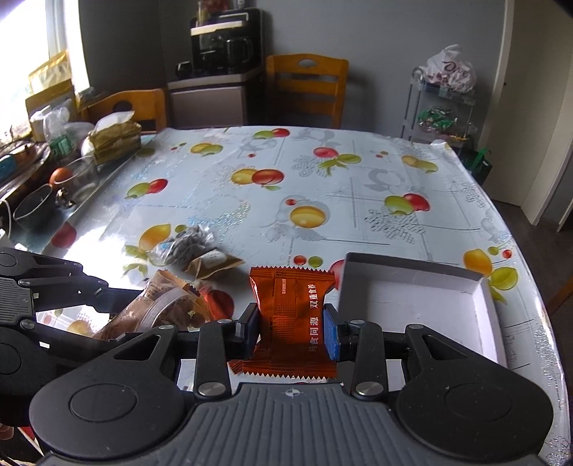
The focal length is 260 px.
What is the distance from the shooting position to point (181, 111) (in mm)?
1139

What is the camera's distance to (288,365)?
0.126 m

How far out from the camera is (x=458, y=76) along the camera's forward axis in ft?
2.945

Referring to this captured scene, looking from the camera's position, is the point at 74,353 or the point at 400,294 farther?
the point at 400,294

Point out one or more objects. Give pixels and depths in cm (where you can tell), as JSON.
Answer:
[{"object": "wire cart", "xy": [444, 108]}, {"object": "orange snack packet", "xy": [292, 315], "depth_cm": 13.3}, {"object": "white box", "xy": [415, 308], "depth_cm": 29.0}]

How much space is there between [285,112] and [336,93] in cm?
30.1

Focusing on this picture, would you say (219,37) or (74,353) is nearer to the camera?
(74,353)

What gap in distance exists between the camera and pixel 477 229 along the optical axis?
15.09 inches

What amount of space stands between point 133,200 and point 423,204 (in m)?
0.554

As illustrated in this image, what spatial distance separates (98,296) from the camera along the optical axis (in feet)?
0.465

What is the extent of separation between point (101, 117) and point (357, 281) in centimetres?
100.6

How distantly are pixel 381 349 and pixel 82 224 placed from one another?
54.8 cm

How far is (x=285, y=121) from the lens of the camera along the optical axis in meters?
1.385

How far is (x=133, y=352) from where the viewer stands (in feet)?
0.221

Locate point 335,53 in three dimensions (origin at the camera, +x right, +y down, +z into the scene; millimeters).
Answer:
(235, -1033, 1152)

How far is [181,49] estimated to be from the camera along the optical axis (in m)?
1.199

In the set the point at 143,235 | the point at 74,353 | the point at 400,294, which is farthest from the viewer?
the point at 143,235

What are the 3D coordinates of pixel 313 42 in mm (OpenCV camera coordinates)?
(113, -1087, 1126)
